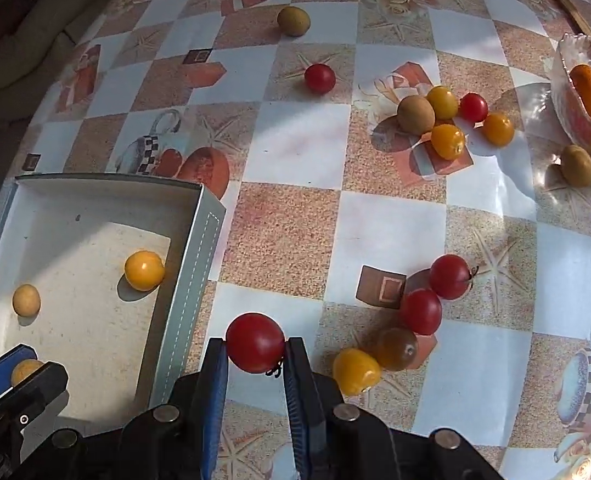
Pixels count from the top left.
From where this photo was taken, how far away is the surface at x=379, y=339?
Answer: 16.1 cm
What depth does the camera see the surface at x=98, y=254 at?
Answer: 21.8 cm
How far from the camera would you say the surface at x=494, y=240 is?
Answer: 17.4 cm
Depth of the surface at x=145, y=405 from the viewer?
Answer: 17.9 cm
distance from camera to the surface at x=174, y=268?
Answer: 20.3 cm
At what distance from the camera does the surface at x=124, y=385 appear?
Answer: 18.4 cm
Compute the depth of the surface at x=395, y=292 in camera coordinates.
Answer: 17.7 cm
